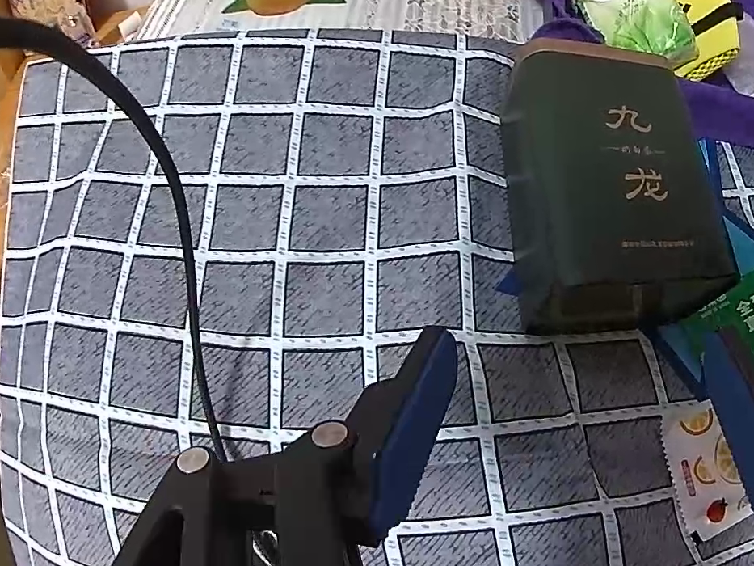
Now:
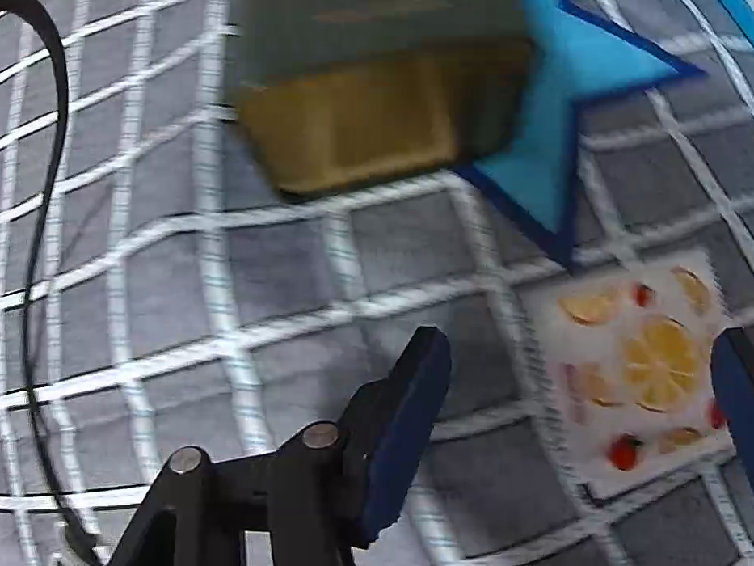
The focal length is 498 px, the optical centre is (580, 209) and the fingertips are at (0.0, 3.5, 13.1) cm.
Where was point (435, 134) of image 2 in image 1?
[632, 303]
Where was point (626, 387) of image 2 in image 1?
[718, 470]
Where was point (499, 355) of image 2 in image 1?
[660, 457]
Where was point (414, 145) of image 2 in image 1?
[618, 308]
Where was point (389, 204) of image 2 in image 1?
[594, 345]
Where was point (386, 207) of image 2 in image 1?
[592, 346]
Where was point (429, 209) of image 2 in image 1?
[623, 353]
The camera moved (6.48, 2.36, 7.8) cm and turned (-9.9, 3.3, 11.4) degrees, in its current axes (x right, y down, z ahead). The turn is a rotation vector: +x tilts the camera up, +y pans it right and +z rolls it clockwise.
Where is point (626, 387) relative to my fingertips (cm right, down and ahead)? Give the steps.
In image 1: (718, 470)
Lens distortion: too large to triangulate
Depth ~ 14.2 cm
Right of the camera ~ 1.4 cm
Down from the camera ~ 5.3 cm
From the fingertips = (right, down, depth) - fingertips = (1.4, 5.3, 14.2) - (0.0, 3.5, 13.1) = (1.4, 1.8, 1.1) cm
Between the fingers? no
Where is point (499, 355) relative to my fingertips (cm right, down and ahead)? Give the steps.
In image 1: (660, 457)
Lens distortion: too large to triangulate
Depth ~ 13.6 cm
Right of the camera = (x - centre x) * depth / focal length = (499 - 580) * 13.6 / 498 = -2.2 cm
Down from the camera = (y - centre y) * depth / focal length = (355 - 209) * 13.6 / 498 = 4.0 cm
From the fingertips = (right, down, depth) - fingertips = (-2.2, 4.0, 13.6) - (0.0, 3.5, 13.1) = (-2.2, 0.5, 0.5) cm
Between the fingers? maybe
